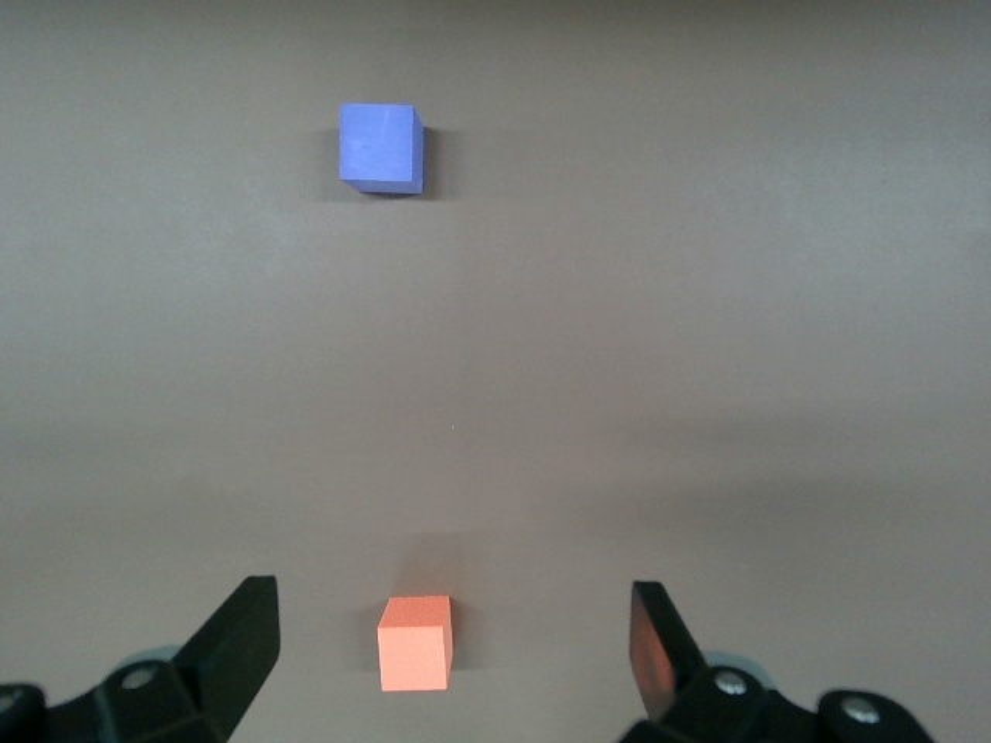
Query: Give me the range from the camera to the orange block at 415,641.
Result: 54.0 centimeters.
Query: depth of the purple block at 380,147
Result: 47.5 centimeters.
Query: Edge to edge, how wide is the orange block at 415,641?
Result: 6.8 centimeters.
